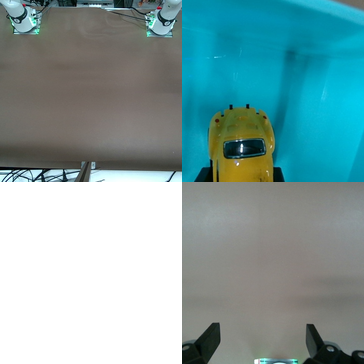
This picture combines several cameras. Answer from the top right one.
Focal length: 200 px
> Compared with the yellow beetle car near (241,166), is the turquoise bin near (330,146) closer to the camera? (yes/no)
no
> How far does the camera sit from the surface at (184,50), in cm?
Depth: 14.3 centimetres.
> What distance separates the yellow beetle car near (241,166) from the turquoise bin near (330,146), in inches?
4.8 inches
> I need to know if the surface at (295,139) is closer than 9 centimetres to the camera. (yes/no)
no
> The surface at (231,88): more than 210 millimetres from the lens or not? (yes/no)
no
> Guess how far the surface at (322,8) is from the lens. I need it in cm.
7.0 centimetres.
